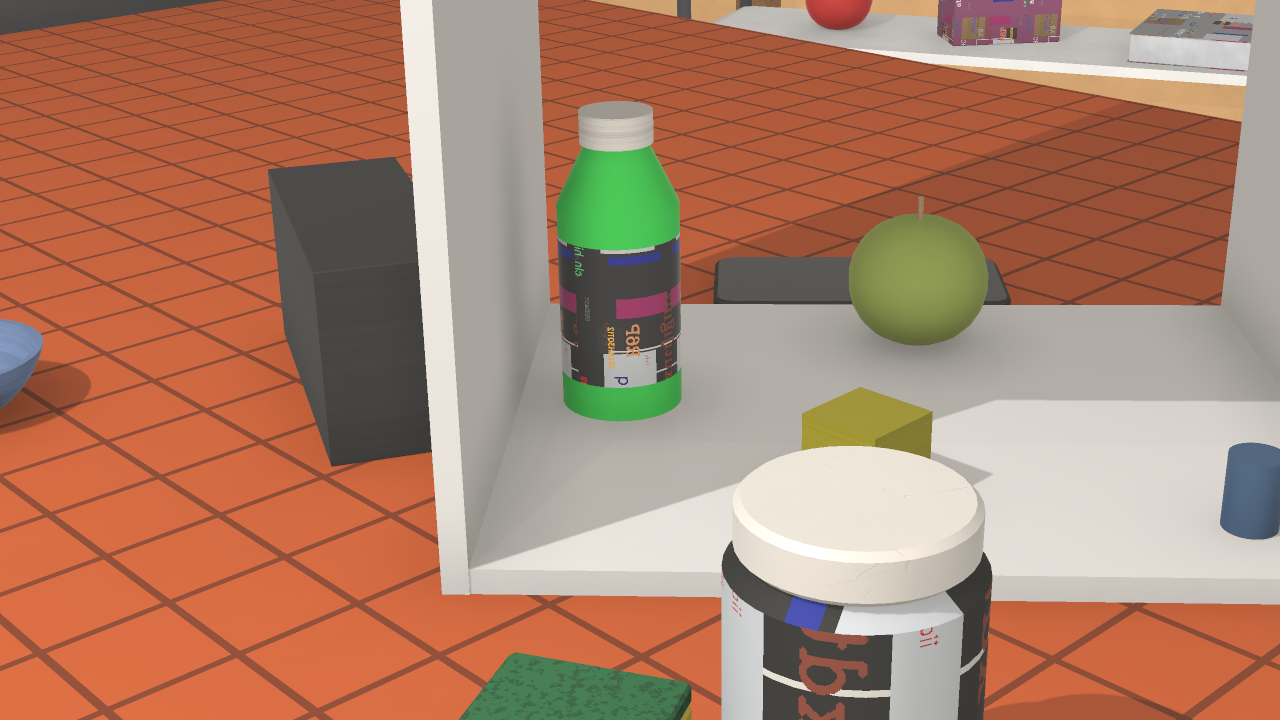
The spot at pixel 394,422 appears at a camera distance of 70.2 cm.
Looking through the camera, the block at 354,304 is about 67.9 cm away.
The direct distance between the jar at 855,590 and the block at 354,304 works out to 32.2 cm.
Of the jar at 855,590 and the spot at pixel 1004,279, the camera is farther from the spot at pixel 1004,279.
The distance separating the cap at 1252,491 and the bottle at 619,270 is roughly 25.1 cm.
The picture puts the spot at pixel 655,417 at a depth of 71.6 cm.
